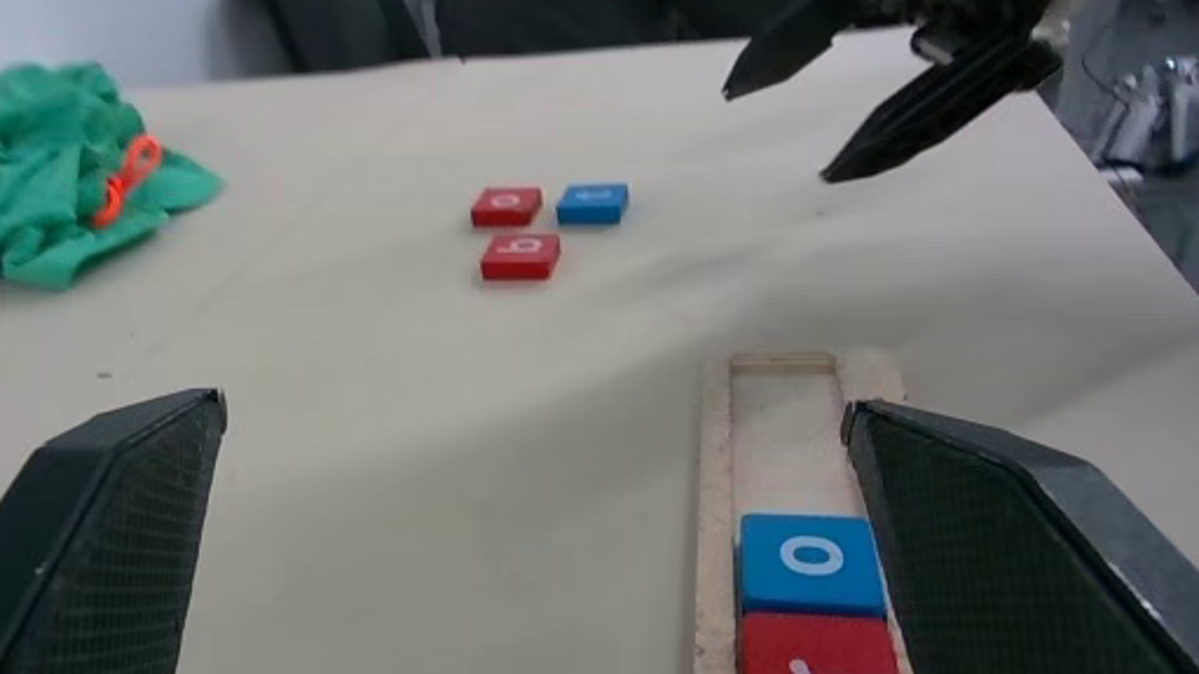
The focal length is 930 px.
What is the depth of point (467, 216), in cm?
44.4
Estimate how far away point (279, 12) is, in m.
1.020
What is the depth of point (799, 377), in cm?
28.2
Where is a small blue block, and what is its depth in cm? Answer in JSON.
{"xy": [588, 202], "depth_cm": 41.8}
